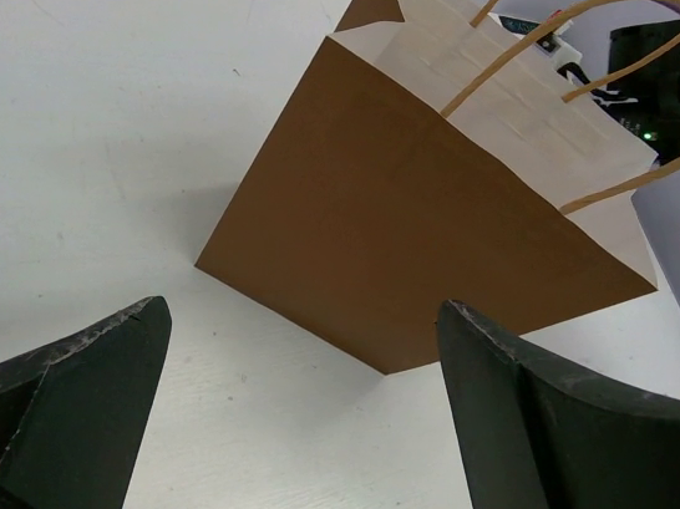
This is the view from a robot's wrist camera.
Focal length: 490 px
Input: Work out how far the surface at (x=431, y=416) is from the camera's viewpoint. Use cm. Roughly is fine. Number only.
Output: 48
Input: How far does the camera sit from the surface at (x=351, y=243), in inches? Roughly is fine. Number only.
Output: 13
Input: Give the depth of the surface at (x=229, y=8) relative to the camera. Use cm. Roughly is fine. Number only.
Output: 56
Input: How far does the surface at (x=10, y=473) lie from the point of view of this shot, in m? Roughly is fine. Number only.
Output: 0.07
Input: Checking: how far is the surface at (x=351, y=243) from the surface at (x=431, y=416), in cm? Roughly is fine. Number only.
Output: 24
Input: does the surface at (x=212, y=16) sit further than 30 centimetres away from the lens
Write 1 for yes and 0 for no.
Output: 1
